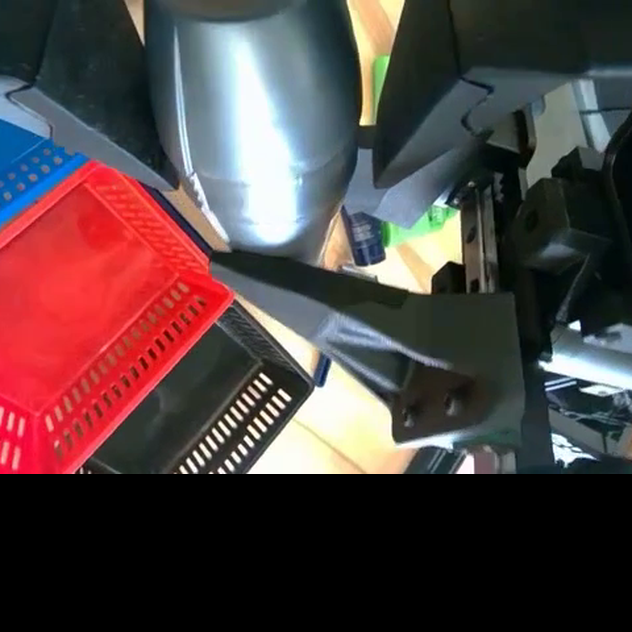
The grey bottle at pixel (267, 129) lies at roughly 72 millimeters from the camera.
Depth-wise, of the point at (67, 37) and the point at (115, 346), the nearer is the point at (67, 37).
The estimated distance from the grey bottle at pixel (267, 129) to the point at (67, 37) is 38 millimeters.
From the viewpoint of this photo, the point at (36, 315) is 251 millimeters away.
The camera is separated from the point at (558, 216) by 113 millimeters.
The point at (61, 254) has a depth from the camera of 253 millimeters.
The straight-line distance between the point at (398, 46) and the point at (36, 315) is 261 millimeters.
